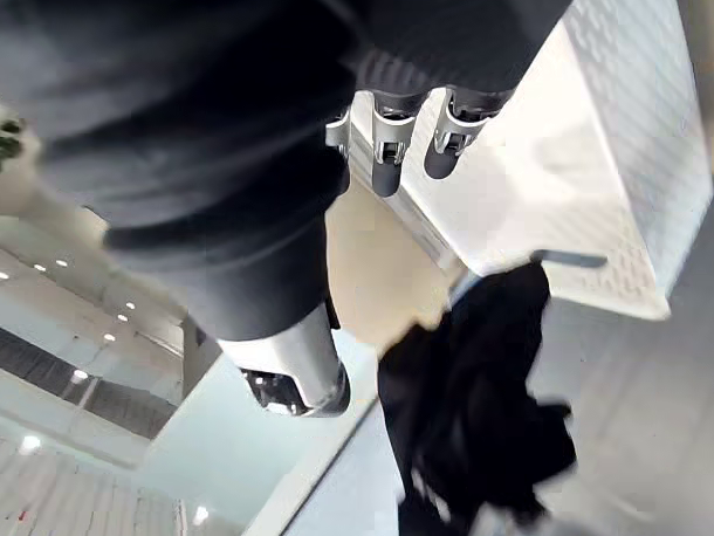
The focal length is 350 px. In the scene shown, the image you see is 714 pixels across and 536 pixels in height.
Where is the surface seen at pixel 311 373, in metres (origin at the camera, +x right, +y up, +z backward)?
(-0.015, -0.035, -0.114)

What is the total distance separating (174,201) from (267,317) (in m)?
0.041

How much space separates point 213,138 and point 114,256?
0.030m

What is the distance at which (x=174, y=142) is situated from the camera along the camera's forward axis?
0.174ft

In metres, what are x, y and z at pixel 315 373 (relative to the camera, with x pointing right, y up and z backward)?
(-0.014, -0.035, -0.115)

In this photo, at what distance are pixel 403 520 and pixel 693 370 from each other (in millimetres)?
412

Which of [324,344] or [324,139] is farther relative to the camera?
[324,344]

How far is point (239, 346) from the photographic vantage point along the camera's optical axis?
102 mm

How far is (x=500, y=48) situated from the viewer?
8.2 cm

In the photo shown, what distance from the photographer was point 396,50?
0.238ft

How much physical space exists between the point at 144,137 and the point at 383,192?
0.148m

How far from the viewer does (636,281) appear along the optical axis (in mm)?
315

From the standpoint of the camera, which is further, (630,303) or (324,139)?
(630,303)

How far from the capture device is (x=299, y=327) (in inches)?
3.98

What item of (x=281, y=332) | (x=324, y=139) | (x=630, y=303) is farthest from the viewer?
(x=630, y=303)

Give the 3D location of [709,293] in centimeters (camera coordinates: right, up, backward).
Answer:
(41.8, -3.0, -42.8)

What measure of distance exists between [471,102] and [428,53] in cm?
4.2

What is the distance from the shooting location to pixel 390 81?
79mm

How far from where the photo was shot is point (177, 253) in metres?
0.062

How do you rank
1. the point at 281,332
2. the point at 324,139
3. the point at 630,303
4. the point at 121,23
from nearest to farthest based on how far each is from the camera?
the point at 121,23 < the point at 324,139 < the point at 281,332 < the point at 630,303

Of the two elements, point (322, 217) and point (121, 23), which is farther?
point (322, 217)

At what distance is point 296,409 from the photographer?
0.125 meters

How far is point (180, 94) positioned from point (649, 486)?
50.7 centimetres
